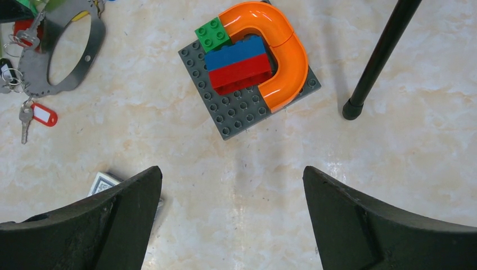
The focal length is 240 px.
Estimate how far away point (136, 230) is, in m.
0.11
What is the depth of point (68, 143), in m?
0.33
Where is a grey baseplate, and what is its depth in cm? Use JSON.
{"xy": [237, 109], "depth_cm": 28.6}
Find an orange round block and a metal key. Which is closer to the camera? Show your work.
Orange round block: pixel (252, 17), depth ≈ 27.1 cm
Metal key: pixel (25, 116), depth ≈ 34.4 cm
Comparison: 27.1 < 34.4
Answer: orange round block
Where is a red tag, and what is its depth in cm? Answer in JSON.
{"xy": [45, 115], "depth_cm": 33.9}
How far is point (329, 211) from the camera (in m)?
0.11
